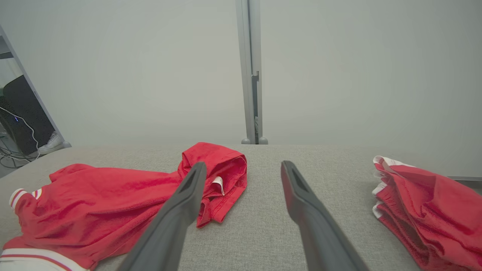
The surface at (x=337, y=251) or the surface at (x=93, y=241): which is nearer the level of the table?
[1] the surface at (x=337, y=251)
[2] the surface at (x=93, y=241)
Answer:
2
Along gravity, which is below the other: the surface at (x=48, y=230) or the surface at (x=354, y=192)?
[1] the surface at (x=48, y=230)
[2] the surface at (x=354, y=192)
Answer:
2
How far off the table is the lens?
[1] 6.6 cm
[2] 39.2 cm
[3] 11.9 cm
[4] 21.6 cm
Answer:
4
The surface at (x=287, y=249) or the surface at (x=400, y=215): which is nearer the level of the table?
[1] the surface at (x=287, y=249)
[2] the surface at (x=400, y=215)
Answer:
1
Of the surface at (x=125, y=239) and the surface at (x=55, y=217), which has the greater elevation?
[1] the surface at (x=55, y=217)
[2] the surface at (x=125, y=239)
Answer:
1
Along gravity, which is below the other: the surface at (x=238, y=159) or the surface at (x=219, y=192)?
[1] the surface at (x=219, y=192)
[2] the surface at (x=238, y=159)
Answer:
1
